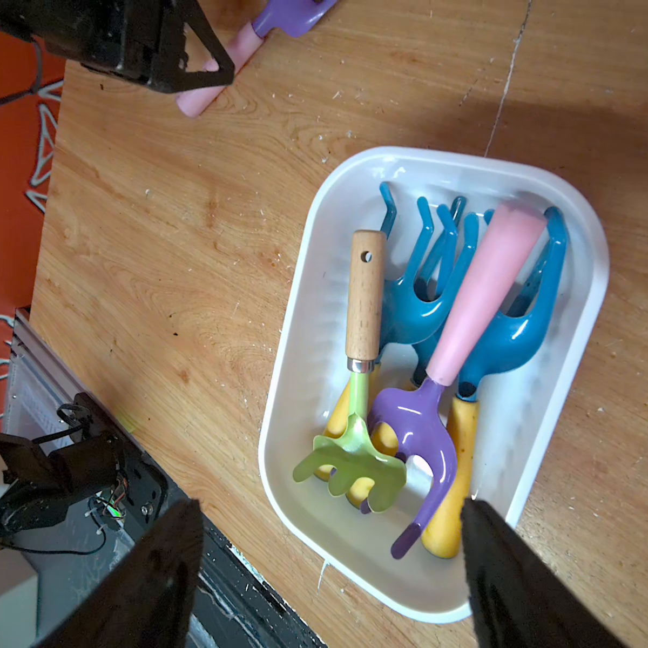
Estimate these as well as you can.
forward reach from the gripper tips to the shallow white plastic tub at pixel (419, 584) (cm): 7
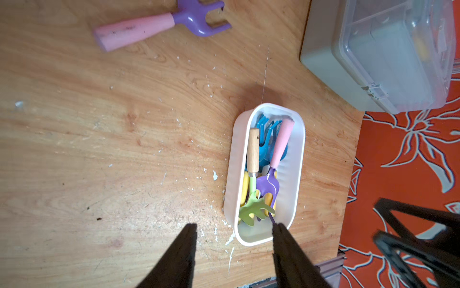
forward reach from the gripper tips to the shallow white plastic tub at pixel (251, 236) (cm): 13
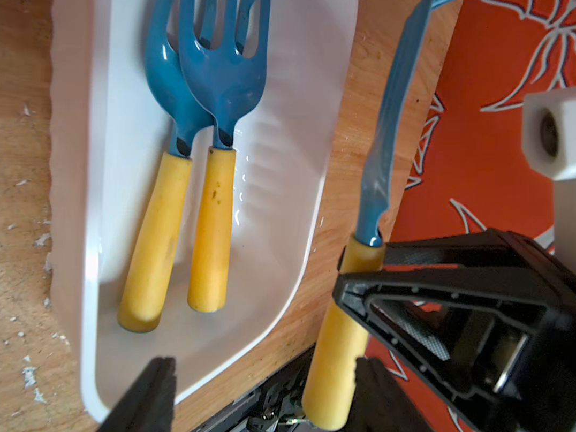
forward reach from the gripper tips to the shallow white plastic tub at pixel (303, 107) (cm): 17
